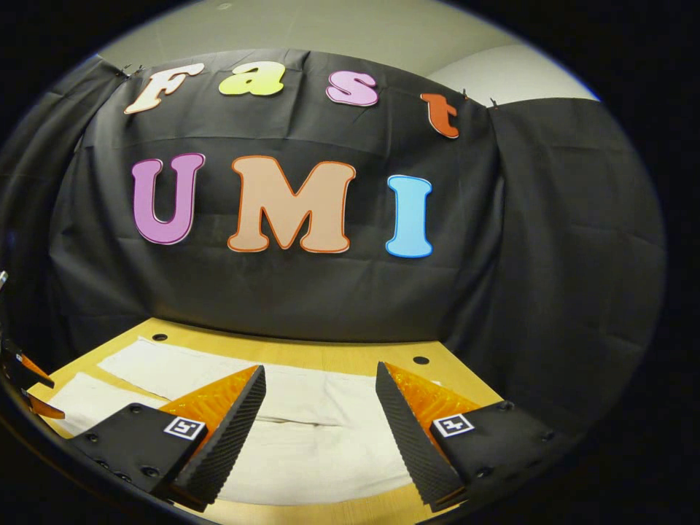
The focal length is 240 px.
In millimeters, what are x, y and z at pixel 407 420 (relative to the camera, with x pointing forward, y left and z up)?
(81, -29, -80)

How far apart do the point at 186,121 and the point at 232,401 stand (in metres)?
0.716

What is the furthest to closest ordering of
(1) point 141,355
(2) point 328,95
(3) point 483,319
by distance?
(3) point 483,319 → (2) point 328,95 → (1) point 141,355

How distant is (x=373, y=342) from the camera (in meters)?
0.708

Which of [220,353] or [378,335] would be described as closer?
[220,353]

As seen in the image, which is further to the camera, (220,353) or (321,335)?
(321,335)

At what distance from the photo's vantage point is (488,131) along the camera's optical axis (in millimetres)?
698

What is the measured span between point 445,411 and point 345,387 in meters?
0.445

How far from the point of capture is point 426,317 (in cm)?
72.9

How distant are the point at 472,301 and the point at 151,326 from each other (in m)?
1.081

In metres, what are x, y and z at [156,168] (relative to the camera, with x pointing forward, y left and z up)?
(0.394, 0.483, 0.284)

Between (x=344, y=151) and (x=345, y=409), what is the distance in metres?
0.686

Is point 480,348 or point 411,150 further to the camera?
point 480,348

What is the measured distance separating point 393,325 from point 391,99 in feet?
2.717

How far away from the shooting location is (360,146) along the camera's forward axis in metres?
0.566

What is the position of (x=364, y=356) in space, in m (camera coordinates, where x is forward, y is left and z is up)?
(0.618, -0.047, -0.302)

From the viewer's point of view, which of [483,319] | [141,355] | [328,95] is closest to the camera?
[141,355]

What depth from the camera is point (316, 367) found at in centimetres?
52.5

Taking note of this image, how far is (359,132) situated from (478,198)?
470mm

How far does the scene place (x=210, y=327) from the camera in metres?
0.582

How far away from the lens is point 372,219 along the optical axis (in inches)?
24.31

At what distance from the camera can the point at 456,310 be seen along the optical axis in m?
0.763

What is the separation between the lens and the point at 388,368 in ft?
0.436
